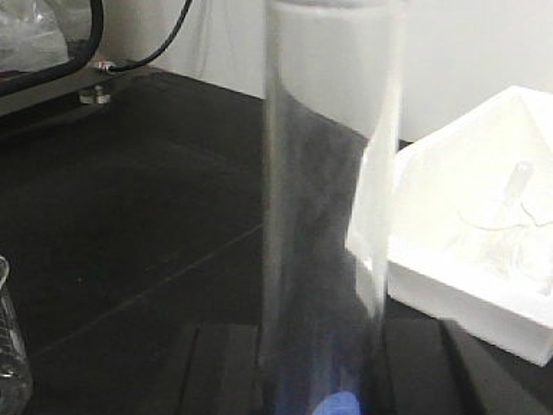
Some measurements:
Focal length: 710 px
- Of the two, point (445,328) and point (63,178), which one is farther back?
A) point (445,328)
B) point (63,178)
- B
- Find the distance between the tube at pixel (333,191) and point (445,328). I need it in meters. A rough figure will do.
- 0.03 m
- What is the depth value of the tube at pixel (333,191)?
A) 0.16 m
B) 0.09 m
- B
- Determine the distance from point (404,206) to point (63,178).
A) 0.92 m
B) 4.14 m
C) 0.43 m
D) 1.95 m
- C
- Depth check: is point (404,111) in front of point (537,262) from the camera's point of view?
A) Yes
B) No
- B
